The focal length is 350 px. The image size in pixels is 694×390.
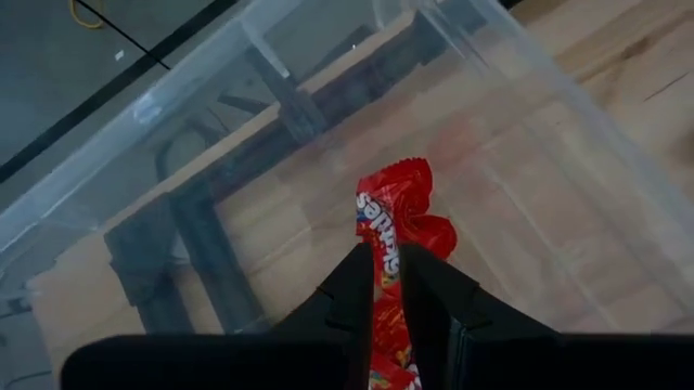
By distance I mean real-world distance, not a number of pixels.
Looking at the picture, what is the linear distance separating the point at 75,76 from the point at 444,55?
1.86 m

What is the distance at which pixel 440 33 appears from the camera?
0.23 meters

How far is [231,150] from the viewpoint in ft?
0.80

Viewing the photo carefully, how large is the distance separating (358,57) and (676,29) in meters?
0.19

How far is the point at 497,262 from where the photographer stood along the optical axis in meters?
0.21

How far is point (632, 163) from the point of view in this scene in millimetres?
199

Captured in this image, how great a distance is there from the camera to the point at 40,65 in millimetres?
1583

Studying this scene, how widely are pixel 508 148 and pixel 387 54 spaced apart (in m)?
0.10

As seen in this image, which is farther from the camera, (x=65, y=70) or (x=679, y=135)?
(x=65, y=70)

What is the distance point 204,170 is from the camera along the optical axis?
0.25 m

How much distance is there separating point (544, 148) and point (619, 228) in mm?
60

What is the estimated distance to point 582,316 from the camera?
0.20 meters

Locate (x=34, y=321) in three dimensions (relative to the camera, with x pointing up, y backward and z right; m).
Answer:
(-0.104, -0.293, -0.266)

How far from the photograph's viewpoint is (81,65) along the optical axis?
4.980 ft

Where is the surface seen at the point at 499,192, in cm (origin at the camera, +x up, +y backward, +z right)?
(0.4, -21.4, 9.2)

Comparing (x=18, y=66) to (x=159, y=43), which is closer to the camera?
(x=159, y=43)

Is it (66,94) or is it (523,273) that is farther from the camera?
(66,94)

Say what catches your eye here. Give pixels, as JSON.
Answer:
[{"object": "crumpled red packet", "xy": [393, 221]}]
